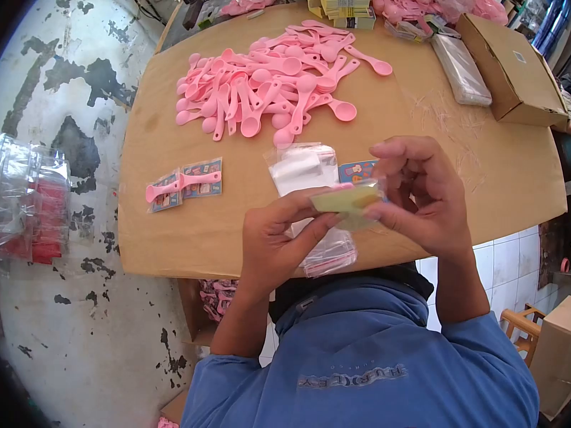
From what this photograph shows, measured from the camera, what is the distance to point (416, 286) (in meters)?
0.43

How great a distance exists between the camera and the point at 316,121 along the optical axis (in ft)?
1.13

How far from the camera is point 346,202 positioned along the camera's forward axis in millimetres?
191

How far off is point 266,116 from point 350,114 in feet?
0.48

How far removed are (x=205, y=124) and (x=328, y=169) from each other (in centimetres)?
25.9

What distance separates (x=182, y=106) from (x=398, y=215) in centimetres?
47.2

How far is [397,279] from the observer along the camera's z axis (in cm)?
43.2

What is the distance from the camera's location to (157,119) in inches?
17.45

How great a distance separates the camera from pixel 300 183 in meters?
0.33

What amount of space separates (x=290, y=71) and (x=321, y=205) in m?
0.29

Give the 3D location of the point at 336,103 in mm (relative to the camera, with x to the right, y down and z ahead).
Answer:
(84, -187, 330)

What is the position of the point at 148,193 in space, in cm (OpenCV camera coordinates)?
(-29.9, -4.1, 40.8)

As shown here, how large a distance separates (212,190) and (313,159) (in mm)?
187

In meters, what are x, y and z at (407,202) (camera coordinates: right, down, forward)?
(0.131, -0.012, 0.210)

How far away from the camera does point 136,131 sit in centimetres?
45.1

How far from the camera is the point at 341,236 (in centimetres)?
31.7

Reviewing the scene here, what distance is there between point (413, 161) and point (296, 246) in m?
0.14

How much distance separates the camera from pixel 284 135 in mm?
344
